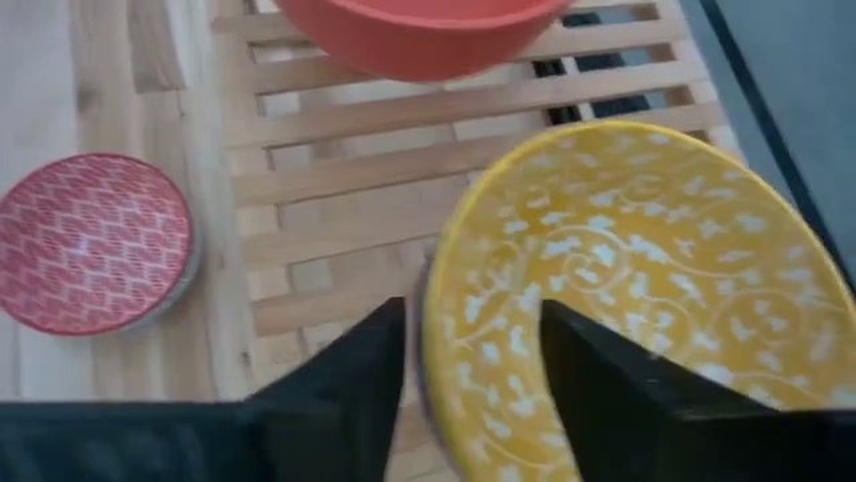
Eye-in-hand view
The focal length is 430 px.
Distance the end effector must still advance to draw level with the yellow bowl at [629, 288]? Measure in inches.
1.8 inches.
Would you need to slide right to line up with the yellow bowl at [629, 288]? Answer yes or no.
Yes.
